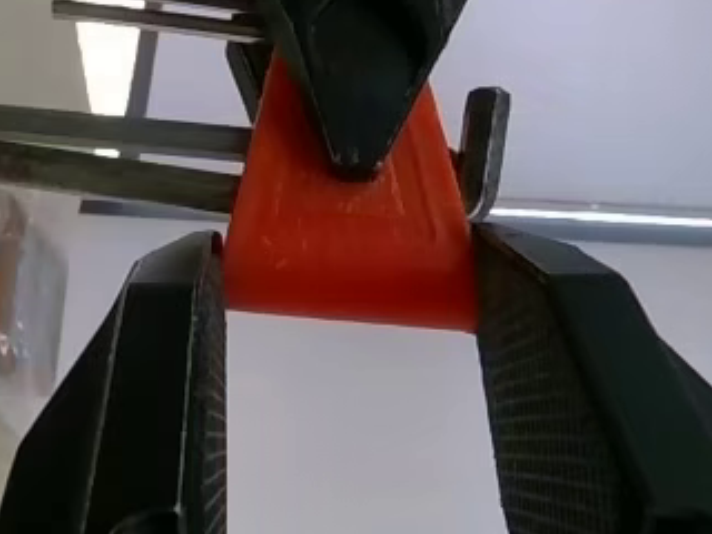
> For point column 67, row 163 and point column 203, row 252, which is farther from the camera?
point column 67, row 163
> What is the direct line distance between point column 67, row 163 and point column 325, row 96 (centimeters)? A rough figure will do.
about 4 cm
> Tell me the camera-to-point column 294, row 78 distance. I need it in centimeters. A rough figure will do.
about 10 cm
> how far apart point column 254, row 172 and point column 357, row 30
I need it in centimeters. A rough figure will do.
about 2 cm
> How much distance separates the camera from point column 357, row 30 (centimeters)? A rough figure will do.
about 10 cm
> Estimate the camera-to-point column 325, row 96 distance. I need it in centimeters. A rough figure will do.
about 10 cm
